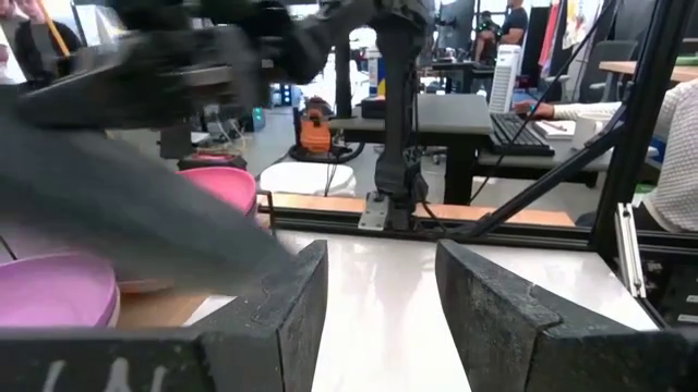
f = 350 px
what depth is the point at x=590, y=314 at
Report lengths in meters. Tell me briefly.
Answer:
The depth of the point at x=590, y=314 is 0.061 m.
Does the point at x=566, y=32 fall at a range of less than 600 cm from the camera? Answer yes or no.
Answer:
yes
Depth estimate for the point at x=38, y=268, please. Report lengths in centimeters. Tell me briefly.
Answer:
The point at x=38, y=268 sits 28.2 cm from the camera.
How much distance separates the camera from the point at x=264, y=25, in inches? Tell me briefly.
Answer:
From the lens, the point at x=264, y=25 is about 13.4 in away.
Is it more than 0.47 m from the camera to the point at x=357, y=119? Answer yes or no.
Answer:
yes
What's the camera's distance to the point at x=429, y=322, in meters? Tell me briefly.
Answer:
The point at x=429, y=322 is at a depth of 0.481 m.
